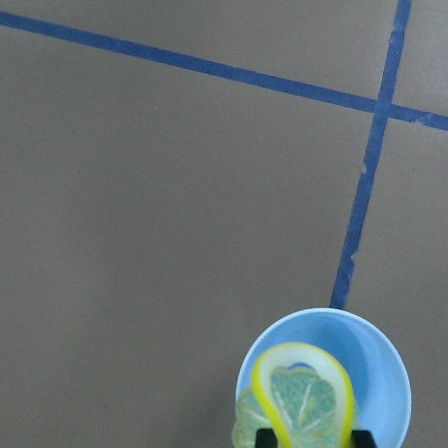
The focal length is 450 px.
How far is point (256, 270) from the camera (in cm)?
28.5
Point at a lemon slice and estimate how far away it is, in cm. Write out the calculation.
Location: (287, 392)
Opposite edges: (255, 395), (353, 395)
Span in the image = 353 - 255 = 98 px
Real span: about 3.5 cm
Distance from the camera = focal length * real span / span in the image = 450 * 3.5 / 98 = 16.1 cm
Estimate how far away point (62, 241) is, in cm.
28.9
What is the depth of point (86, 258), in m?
0.287
